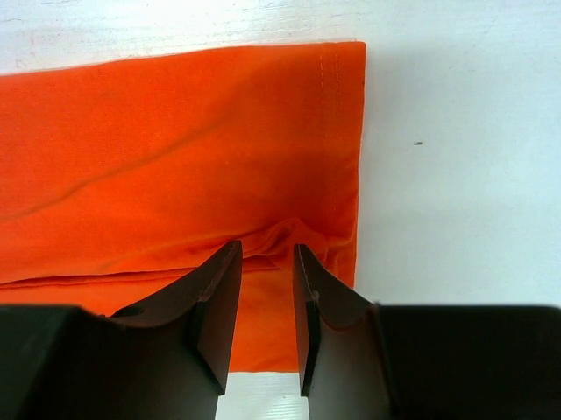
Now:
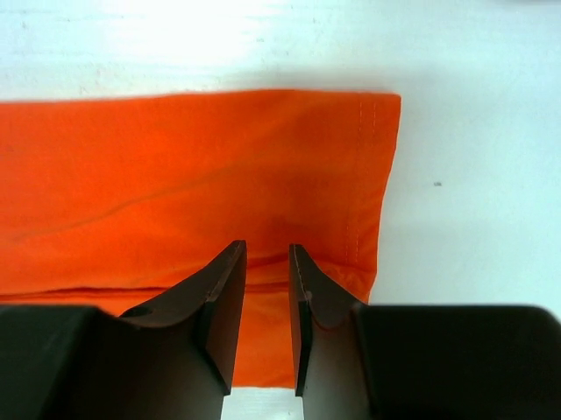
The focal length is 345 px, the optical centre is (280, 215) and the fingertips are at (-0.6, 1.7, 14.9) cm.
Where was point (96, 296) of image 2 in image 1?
[67, 284]
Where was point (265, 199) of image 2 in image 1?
[231, 170]
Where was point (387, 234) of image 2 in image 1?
[367, 201]
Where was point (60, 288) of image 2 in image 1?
[27, 278]
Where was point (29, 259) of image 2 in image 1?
out of view
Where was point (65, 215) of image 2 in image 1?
[19, 200]
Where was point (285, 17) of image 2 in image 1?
out of view
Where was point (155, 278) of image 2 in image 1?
[125, 263]
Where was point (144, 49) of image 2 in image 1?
[77, 11]
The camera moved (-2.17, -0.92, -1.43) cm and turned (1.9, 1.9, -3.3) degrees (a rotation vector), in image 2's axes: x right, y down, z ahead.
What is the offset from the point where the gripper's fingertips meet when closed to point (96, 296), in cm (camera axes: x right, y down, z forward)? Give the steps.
Match in image 1: (67, 284)
Lens distortion: small
With the camera's turn undone = (67, 284) rotated by (-1.9, -1.9, 3.3) degrees = (45, 285)
Shift in x = 45 - 96 = -51 px
Pixels from centre = 45 - 280 = -235 px
Depth = (focal length × move right - pixels from centre × move ahead) / shift = (345 × (-2.17) - (-235) × (-1.43)) / (-51) = (-748.65 - 336.05) / (-51) = -1084.7 / (-51) = 21.3 cm
Right of the camera ≈ -11.6 cm
Down from the camera ≈ 5.0 cm
Offset = (right, down, depth) - fingertips = (-11.6, 5.0, 21.3) - (-0.6, 1.7, 14.9) = (-11.0, 3.3, 6.4) cm
Would closing now pinch that exact spot? no
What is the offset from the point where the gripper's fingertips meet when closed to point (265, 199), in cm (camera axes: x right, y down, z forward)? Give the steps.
Match in image 1: (231, 170)
Lens distortion: small
With the camera's turn undone = (231, 170) rotated by (-1.9, -1.9, 3.3) degrees = (222, 178)
Shift in x = 222 - 265 = -43 px
Pixels from centre = 222 - 280 = -58 px
Depth = (focal length × move right - pixels from centre × move ahead) / shift = (345 × (-2.17) - (-58) × (-1.43)) / (-43) = (-748.65 - 82.94) / (-43) = -831.59 / (-43) = 19.3 cm
Right of the camera = (x - centre x) × depth / focal length = (265 - 280) × 19.3 / 345 = -0.8 cm
Down from the camera = (y - centre y) × depth / focal length = (199 - 215) × 19.3 / 345 = -0.9 cm
Offset = (right, down, depth) - fingertips = (-0.8, -0.9, 19.3) - (-0.6, 1.7, 14.9) = (-0.2, -2.6, 4.4) cm
Would closing now pinch that exact spot? no
